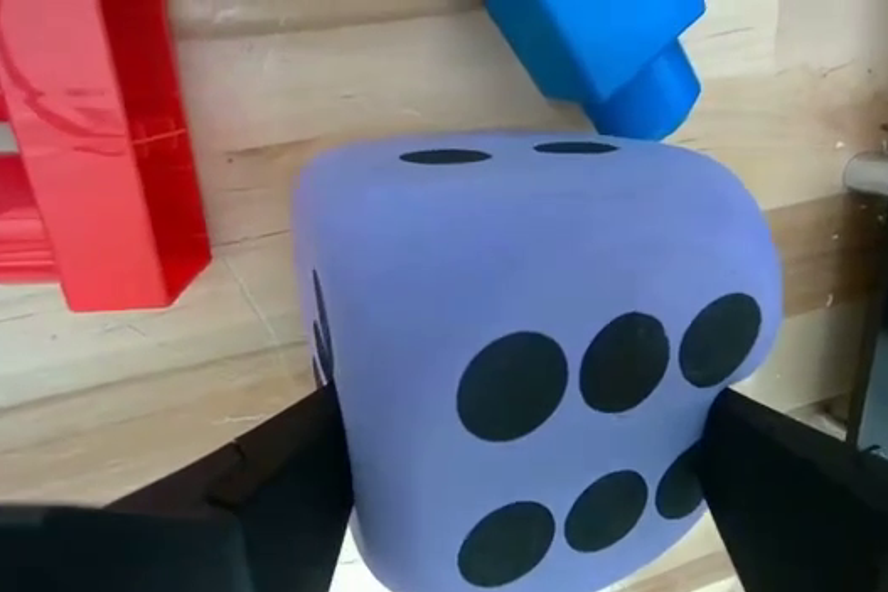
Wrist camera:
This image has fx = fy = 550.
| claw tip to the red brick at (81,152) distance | 8.9 centimetres |
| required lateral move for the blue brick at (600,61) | Right |
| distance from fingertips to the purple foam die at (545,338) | 3.8 centimetres |
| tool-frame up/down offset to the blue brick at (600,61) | 6.3 centimetres up |
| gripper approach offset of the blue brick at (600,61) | 2.5 centimetres |
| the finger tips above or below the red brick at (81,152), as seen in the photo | Below |
